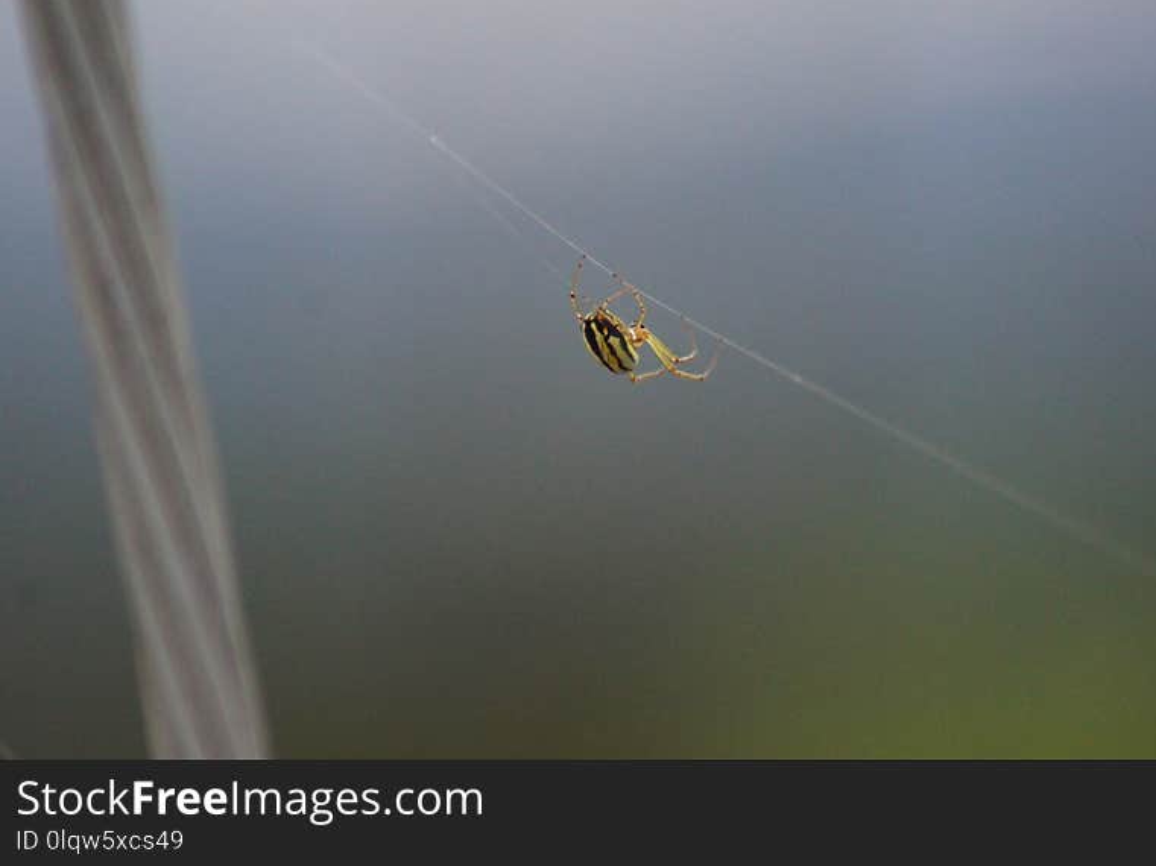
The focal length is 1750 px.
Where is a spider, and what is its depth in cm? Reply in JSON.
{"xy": [629, 336], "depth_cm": 15.2}
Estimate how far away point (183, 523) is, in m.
0.072
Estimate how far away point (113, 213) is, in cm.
7.2
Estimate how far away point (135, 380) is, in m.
0.072
